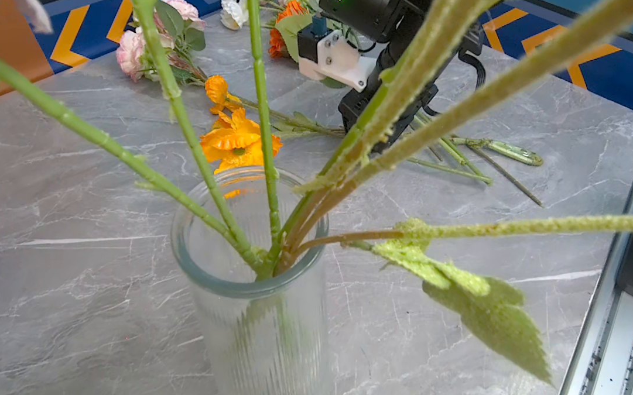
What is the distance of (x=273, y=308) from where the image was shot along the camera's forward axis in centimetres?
17.3

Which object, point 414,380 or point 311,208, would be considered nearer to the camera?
point 311,208

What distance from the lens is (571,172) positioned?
0.48 meters

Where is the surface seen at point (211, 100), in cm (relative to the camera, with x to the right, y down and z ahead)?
(-14.0, -12.5, 56.9)

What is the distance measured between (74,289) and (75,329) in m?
0.04

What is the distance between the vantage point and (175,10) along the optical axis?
1.924 ft

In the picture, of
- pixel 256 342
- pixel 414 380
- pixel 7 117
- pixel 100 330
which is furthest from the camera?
pixel 7 117

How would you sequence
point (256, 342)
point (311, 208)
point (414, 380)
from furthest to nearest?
point (414, 380), point (256, 342), point (311, 208)

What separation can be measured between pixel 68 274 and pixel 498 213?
445mm

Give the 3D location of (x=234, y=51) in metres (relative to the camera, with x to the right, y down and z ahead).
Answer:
(-0.126, -0.218, 0.655)

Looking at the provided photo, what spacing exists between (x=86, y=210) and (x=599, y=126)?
2.242 ft

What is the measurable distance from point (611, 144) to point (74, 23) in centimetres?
79.8

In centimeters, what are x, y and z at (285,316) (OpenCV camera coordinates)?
(-1.3, 5.0, 18.1)

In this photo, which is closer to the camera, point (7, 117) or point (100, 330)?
point (100, 330)

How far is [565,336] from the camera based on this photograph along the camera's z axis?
1.130ft

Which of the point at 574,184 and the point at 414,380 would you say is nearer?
the point at 414,380

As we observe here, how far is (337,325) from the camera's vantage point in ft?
1.18

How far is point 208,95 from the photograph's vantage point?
1.734 ft

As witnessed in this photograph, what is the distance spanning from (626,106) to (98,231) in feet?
2.66

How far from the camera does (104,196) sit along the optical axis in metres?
0.46

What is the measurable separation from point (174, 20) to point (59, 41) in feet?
0.57

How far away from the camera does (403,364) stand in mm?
335

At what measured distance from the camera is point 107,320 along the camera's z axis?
368 millimetres
